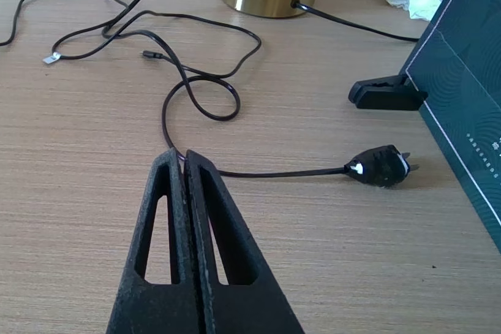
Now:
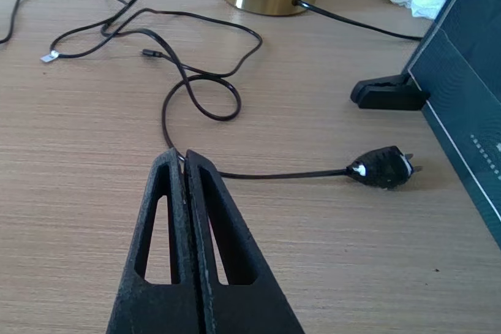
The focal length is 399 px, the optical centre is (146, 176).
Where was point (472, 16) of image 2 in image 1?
[467, 17]
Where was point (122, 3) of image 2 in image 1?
[123, 6]
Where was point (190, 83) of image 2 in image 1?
[189, 84]
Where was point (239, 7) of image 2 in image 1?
[238, 9]
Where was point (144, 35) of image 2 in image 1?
[144, 37]
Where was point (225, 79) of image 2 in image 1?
[225, 80]
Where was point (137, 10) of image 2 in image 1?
[138, 13]
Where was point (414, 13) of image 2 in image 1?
[411, 15]
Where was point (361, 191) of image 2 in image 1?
[359, 189]
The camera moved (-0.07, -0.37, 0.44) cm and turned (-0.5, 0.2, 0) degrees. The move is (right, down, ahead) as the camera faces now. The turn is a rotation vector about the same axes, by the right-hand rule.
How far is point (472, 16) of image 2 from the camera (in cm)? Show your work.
Match in image 1: (467, 17)
Lens distortion: too large to triangulate
Depth by eye ~ 30.3 cm
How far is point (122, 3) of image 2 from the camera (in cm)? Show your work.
Match in image 1: (123, 6)
Lens distortion: small
Corrected for the turn = (123, 6) rotated by (0.5, -0.2, 0) degrees = (122, 2)
Disparity in y = 2 - 3 = -1 px, too small to triangulate
Depth by eye ~ 47.7 cm
